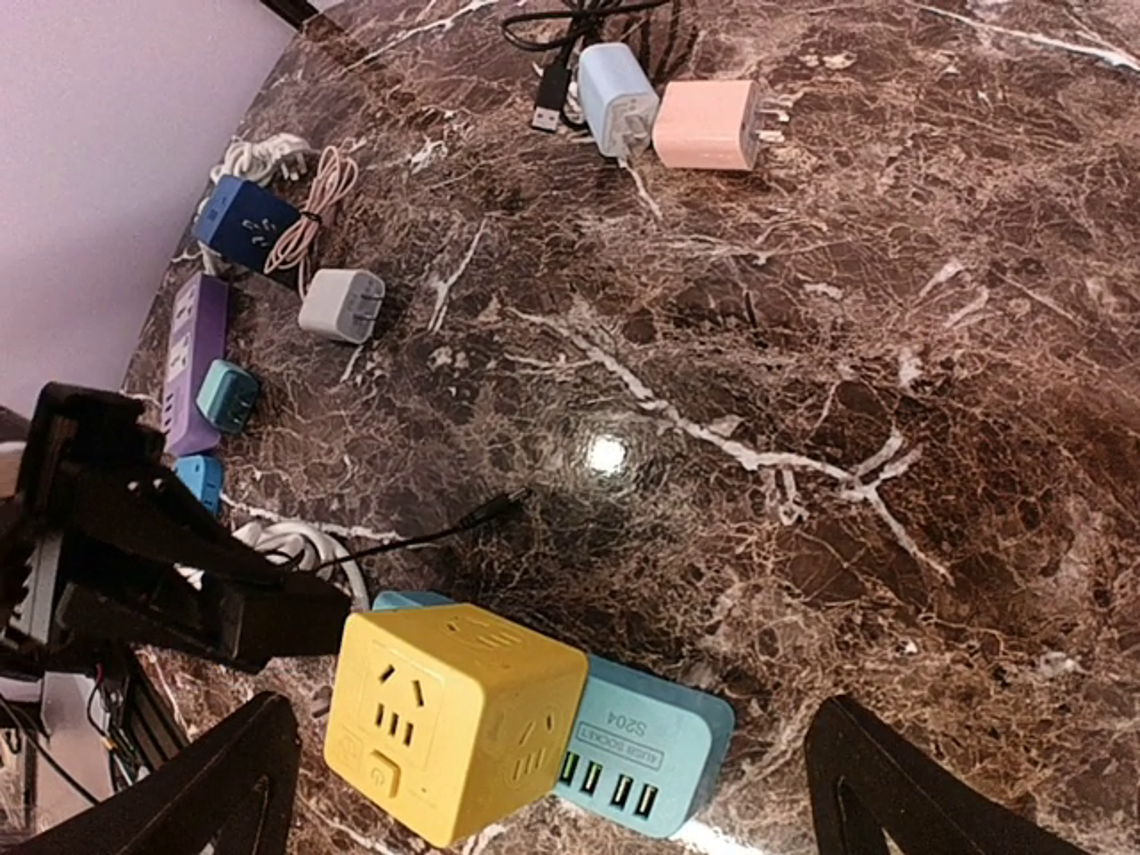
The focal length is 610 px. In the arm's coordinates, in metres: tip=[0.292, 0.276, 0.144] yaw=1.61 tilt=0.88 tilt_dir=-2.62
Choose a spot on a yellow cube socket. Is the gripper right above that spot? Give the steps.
Yellow cube socket: pixel (456, 699)
Spot straight below the gripper: (735, 667)
Error right in the picture ≈ -0.055 m
Error up in the picture ≈ -0.003 m
Picture right, in the arm's axes = (cos(yaw), sin(yaw)) = (cos(1.61), sin(1.61)) = (-0.039, 0.999)
Picture up, in the arm's axes = (-sin(yaw), cos(yaw)) = (-0.999, -0.039)
Move = error right × picture right + error up × picture up = -0.055 × (-0.039, 0.999) + (-0.003) × (-0.999, -0.039) = (0.005, -0.055) m
Goal = tip + move = (0.292, 0.276) + (0.005, -0.055) = (0.297, 0.221) m
Distance to move = √(0.005² + (-0.055)²) = 0.055 m
Lined up (within 0.02 m)? 0.055 ≥ 0.02, so no
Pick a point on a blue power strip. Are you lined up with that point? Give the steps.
Blue power strip: pixel (647, 747)
Spot straight below the gripper: (735, 667)
Error right in the picture ≈ -0.024 m
Error up in the picture ≈ -0.025 m
Picture right, in the arm's axes = (cos(yaw), sin(yaw)) = (cos(1.61), sin(1.61)) = (-0.039, 0.999)
Picture up, in the arm's axes = (-sin(yaw), cos(yaw)) = (-0.999, -0.039)
Move = error right × picture right + error up × picture up = -0.024 × (-0.039, 0.999) + (-0.025) × (-0.999, -0.039) = (0.026, -0.023) m
Goal = tip + move = (0.292, 0.276) + (0.026, -0.023) = (0.318, 0.253) m
Distance to move = √(0.026² + (-0.023)²) = 0.035 m
Lined up (within 0.02 m)? 0.035 ≥ 0.02, so no
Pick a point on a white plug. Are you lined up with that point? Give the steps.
White plug: pixel (342, 301)
Spot straight below the gripper: (735, 667)
Error right in the picture ≈ -0.199 m
Error up in the picture ≈ 0.191 m
Picture right, in the arm's axes = (cos(yaw), sin(yaw)) = (cos(1.61), sin(1.61)) = (-0.039, 0.999)
Picture up, in the arm's axes = (-sin(yaw), cos(yaw)) = (-0.999, -0.039)
Move = error right × picture right + error up × picture up = -0.199 × (-0.039, 0.999) + 0.191 × (-0.999, -0.039) = (-0.183, -0.206) m
Goal = tip + move = (0.292, 0.276) + (-0.183, -0.206) = (0.109, 0.070) m
Distance to move = √((-0.183)² + (-0.206)²) = 0.276 m
Lined up (within 0.02 m)? 0.276 ≥ 0.02, so no
